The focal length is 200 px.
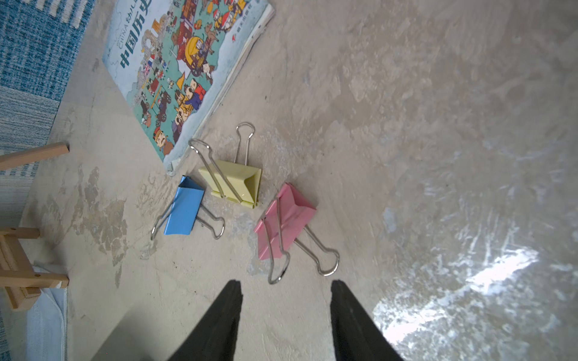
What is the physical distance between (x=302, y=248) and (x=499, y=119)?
147mm

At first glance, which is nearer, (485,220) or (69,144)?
(485,220)

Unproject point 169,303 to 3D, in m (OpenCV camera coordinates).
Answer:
(-0.137, 0.138, 0.239)

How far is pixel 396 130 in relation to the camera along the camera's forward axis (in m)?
0.138

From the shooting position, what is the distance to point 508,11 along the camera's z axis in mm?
114

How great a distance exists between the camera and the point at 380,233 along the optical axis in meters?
0.142

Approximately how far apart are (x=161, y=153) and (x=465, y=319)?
0.304 m

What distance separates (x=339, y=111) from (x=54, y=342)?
0.617m

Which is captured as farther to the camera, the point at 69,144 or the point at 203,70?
the point at 69,144

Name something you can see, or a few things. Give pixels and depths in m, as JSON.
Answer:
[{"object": "blue clip", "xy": [185, 205], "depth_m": 0.205}, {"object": "pink clip", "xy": [286, 225], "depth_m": 0.159}, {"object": "yellow clip", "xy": [234, 183], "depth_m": 0.173}]

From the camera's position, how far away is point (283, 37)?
6.97 inches

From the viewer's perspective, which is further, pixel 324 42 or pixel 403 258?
pixel 324 42

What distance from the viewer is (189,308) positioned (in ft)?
0.735

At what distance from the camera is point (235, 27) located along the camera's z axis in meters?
0.186

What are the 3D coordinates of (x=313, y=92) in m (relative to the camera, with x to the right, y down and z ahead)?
(0.023, -0.065, 0.164)

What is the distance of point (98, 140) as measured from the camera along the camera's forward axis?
32.1cm

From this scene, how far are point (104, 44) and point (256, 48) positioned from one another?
0.294 metres

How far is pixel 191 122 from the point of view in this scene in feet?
0.712
